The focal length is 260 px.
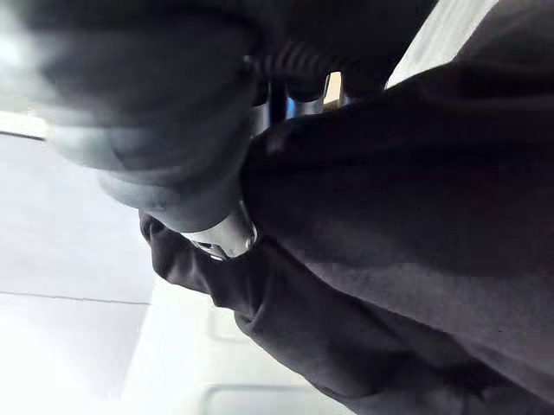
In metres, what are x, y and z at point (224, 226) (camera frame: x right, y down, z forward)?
(-0.014, 0.003, 0.082)

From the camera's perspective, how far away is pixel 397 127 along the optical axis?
6.7 cm

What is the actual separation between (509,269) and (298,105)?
88 mm

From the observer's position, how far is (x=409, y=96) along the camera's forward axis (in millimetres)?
64

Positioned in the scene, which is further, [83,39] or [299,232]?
[299,232]

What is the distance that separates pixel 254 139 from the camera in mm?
87

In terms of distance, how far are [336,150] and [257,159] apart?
2.5cm

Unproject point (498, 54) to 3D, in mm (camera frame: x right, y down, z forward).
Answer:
(73, -52, 82)

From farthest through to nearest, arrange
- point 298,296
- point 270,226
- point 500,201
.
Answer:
1. point 298,296
2. point 270,226
3. point 500,201

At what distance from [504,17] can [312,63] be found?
88 millimetres

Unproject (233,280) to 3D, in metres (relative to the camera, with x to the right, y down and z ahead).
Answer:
(-0.016, 0.027, 0.111)

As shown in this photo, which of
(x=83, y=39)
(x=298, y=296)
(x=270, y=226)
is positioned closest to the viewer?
(x=83, y=39)

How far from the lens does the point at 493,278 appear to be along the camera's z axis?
0.07 meters

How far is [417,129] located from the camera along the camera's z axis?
2.58 inches

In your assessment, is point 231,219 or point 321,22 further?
point 231,219

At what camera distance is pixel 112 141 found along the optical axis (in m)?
0.05

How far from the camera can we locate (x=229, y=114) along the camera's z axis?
0.05 metres

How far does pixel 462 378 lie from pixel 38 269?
0.89m

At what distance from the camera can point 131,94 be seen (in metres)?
0.04

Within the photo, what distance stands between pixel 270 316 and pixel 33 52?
0.11 metres

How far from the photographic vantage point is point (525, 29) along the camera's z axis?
0.08 meters

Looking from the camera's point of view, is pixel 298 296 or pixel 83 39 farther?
pixel 298 296
